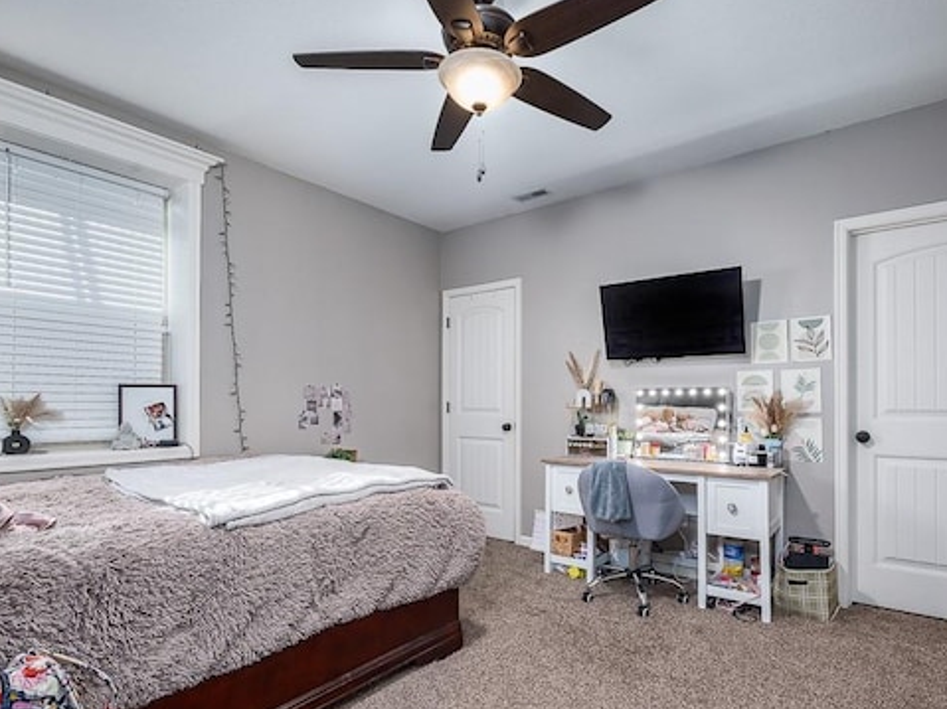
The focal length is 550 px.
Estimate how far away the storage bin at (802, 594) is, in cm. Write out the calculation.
Edges: (773, 593), (837, 593)
True size ~ 32.5 cm
Apparent size = 837 - 773 = 64 px
Depth = focal length * true size / apparent size = 550 * 32.5 / 64 = 279.3 cm
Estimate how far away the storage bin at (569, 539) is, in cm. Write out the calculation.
Edges: (548, 541), (585, 541)
True size ~ 23.7 cm
Apparent size = 585 - 548 = 37 px
Depth = focal length * true size / apparent size = 550 * 23.7 / 37 = 352.3 cm
